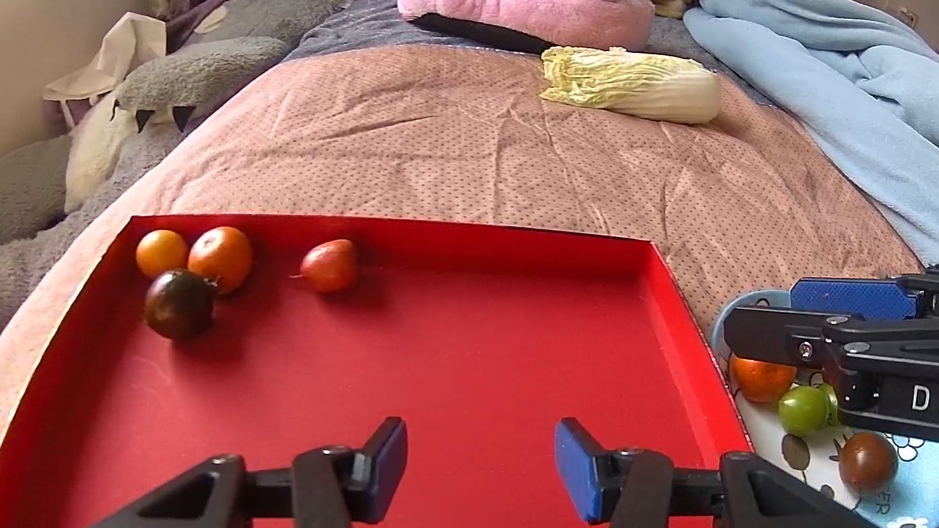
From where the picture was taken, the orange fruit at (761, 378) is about 25 centimetres away.
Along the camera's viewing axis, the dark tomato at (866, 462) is 20 centimetres out.
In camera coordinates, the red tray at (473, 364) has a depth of 26 centimetres.
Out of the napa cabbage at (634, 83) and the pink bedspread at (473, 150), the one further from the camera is the napa cabbage.
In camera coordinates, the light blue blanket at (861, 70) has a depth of 59 centimetres.
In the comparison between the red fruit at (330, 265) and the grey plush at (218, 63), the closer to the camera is the red fruit.
